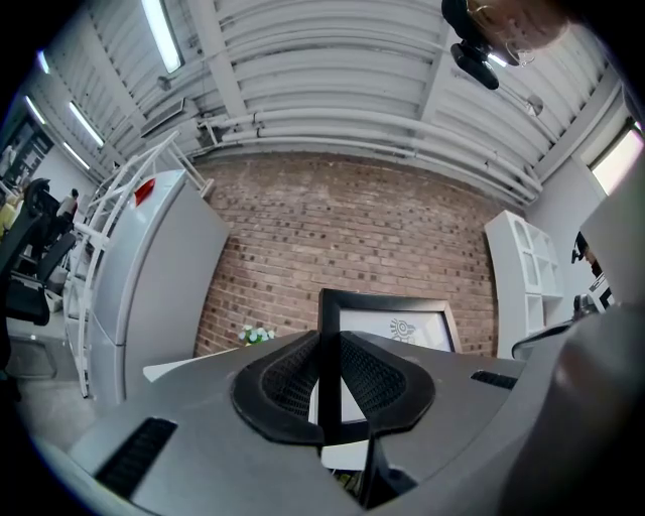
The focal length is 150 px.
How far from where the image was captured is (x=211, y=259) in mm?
833

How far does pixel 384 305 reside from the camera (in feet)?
0.40

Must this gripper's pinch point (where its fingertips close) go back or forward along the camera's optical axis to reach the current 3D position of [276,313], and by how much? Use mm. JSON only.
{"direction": "forward", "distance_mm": 743}

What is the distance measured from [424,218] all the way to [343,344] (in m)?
1.27

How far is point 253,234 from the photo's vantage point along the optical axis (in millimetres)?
1037

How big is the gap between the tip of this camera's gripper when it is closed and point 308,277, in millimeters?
826

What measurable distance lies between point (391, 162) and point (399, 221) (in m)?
0.70

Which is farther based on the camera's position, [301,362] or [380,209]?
[380,209]

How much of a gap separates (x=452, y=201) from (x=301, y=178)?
4.492ft

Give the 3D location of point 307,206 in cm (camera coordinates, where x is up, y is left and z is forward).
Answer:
(38.5, 14.0, 110.5)

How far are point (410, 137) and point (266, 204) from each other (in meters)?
1.36

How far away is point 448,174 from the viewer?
122.8 centimetres

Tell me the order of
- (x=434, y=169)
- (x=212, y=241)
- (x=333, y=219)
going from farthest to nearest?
1. (x=434, y=169)
2. (x=333, y=219)
3. (x=212, y=241)

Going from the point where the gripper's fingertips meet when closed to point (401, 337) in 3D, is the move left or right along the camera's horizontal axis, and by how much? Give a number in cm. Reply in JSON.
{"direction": "right", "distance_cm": 5.8}

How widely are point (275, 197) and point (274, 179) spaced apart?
0.21m

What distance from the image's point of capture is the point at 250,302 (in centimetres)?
87.5

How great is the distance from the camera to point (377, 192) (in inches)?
44.88

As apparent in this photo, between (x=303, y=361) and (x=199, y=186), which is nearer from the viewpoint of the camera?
(x=303, y=361)

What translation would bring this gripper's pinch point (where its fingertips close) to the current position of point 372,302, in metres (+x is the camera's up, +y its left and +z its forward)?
(0.015, -0.030, 0.012)

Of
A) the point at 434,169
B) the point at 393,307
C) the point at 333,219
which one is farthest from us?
the point at 434,169

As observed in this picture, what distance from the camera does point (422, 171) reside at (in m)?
1.25

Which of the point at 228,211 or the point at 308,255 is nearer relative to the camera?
the point at 308,255

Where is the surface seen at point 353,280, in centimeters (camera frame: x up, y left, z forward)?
(-14.2, -16.1, 91.3)

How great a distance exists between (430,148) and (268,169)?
1486mm

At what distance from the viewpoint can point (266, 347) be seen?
0.256 feet

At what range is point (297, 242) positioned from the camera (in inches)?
39.63

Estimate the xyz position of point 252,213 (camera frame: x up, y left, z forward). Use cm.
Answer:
(34.7, 58.0, 110.2)
